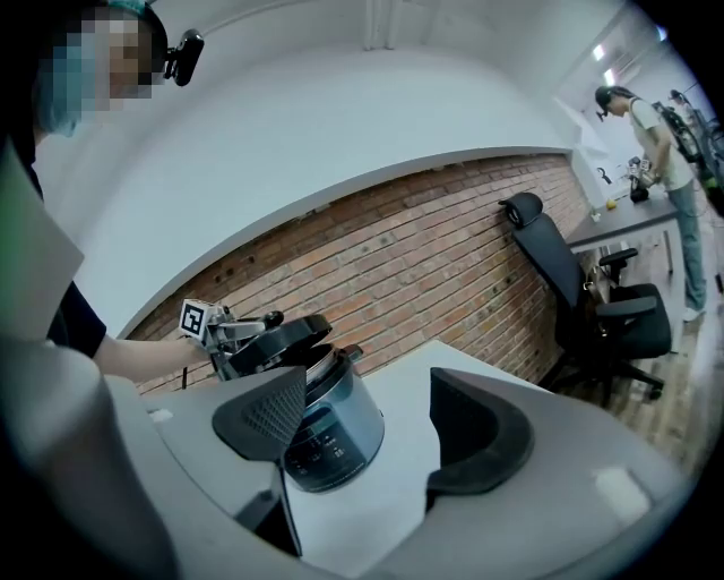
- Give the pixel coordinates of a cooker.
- <327, 436>
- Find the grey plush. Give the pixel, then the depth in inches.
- I can't answer that: there isn't a grey plush in the photo.
